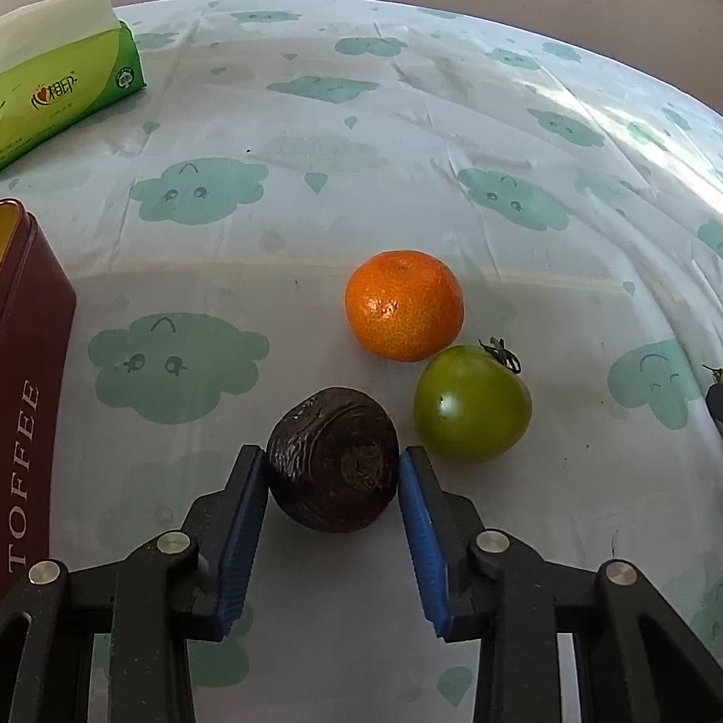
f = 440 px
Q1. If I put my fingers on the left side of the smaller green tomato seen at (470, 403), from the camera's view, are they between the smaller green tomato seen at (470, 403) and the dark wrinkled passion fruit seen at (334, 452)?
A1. yes

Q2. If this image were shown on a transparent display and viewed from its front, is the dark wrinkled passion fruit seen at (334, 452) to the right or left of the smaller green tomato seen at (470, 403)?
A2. left

